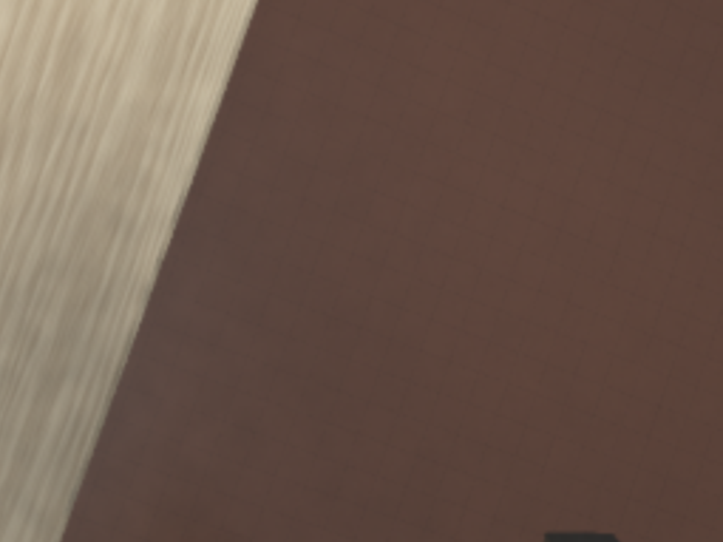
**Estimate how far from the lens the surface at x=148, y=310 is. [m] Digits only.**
1.069

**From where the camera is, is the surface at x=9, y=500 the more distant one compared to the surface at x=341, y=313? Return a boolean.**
false

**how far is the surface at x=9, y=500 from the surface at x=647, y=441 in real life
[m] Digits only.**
0.922

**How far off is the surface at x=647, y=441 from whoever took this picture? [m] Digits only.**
1.201

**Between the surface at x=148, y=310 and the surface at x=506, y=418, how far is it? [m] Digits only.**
0.309

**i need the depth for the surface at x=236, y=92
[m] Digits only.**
1.090

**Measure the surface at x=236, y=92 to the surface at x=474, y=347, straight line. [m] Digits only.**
0.284

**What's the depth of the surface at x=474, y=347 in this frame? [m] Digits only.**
1.153

